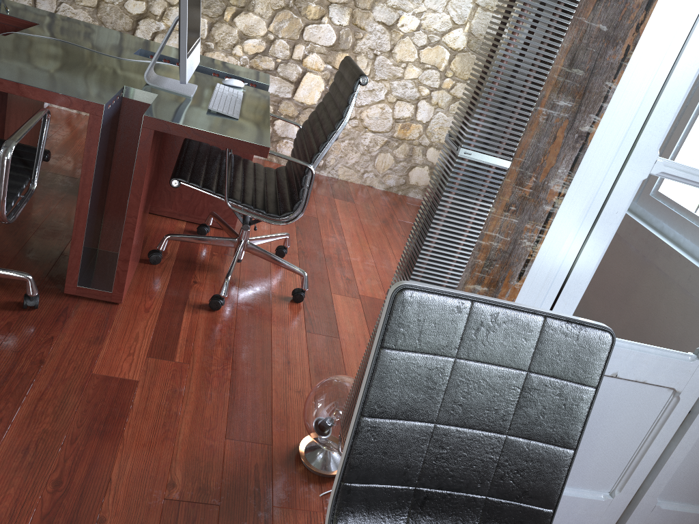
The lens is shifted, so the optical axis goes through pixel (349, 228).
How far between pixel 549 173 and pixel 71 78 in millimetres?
1653

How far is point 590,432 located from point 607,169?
0.77 m

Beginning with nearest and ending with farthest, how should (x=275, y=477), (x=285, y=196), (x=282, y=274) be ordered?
(x=275, y=477) < (x=285, y=196) < (x=282, y=274)

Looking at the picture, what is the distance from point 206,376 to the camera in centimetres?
203

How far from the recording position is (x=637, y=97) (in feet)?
4.01

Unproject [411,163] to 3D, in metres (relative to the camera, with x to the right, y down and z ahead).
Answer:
(0.45, -0.47, 4.40)

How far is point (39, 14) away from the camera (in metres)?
2.84

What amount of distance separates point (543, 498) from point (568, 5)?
0.92 metres

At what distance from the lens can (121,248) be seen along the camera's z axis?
7.05 feet

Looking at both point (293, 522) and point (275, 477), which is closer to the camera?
point (293, 522)

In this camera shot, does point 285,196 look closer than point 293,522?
No

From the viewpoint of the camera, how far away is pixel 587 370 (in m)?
1.07

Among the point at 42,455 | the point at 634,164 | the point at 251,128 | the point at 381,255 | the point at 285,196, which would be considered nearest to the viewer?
the point at 634,164

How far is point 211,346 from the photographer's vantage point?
2.19 metres

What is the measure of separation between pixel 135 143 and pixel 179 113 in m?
0.31

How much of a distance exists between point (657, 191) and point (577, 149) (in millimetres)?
242

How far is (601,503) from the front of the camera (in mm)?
1734

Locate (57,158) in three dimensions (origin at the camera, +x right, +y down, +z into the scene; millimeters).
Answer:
(-1563, -373, 3236)

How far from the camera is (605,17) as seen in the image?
44.8 inches

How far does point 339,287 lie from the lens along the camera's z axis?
2886 mm

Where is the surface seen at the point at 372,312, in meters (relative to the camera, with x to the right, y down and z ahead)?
(0.10, 0.38, 2.77)

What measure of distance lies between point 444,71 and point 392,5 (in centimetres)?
57

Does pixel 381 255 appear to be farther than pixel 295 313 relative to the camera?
Yes
